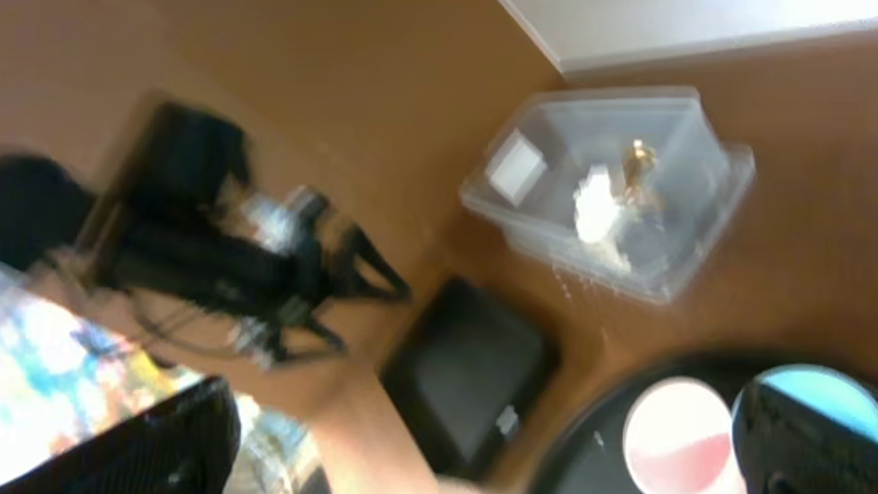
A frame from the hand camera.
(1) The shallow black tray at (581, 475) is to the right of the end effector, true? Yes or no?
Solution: yes
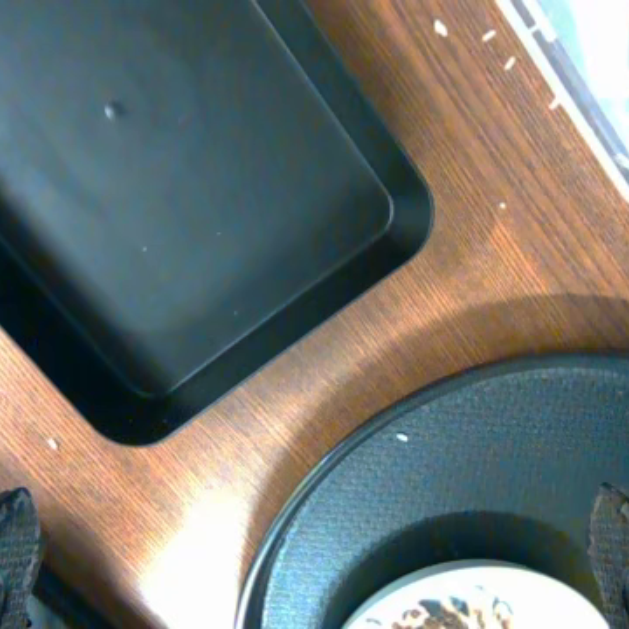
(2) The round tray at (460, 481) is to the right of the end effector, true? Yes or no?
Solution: yes
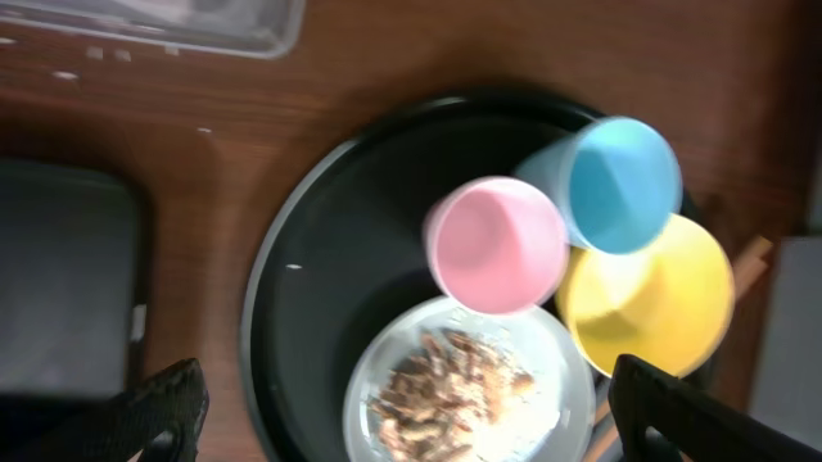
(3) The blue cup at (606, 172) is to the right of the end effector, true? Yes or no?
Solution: yes
